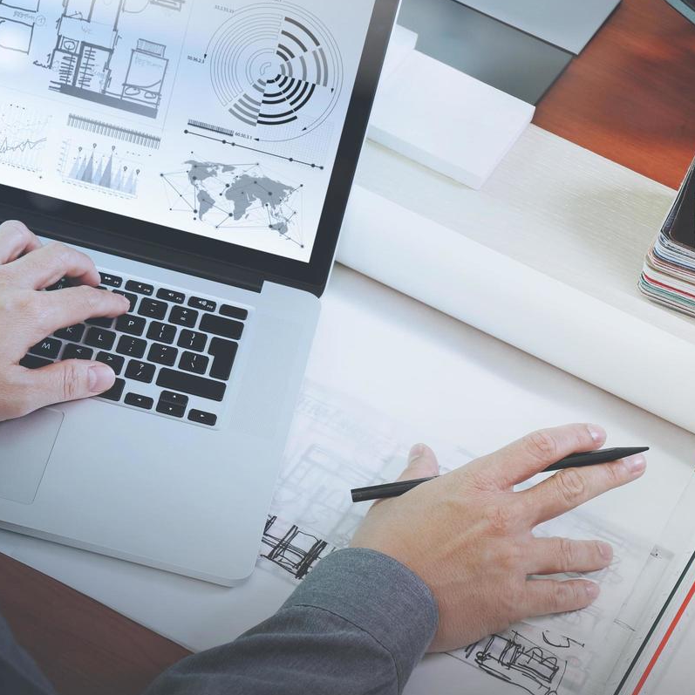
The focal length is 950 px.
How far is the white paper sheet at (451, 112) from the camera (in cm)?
88.2
